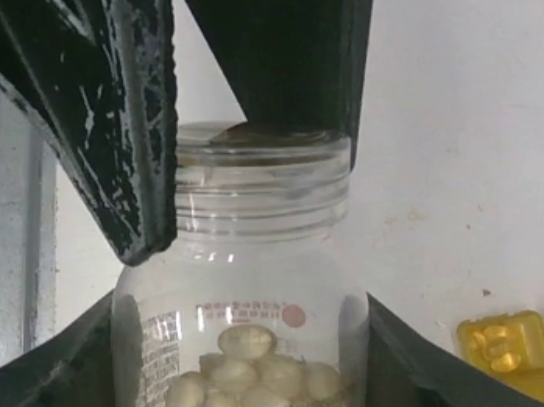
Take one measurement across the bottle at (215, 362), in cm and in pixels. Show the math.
Physical size ≈ 4.7 cm
Edge pixels: (114, 362), (365, 362)
Size in pixels = 365 − 114 = 251 px
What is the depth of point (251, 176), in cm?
9.7
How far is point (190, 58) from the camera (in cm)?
36.5
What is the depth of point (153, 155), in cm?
9.0
